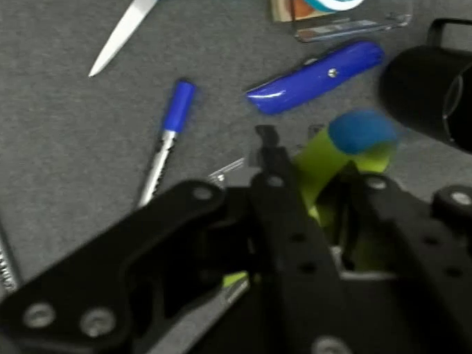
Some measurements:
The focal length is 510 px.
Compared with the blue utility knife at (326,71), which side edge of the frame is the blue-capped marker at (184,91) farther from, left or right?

right

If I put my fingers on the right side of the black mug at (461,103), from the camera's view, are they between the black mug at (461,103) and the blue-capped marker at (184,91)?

no

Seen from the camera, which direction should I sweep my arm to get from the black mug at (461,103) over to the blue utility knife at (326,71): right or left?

left

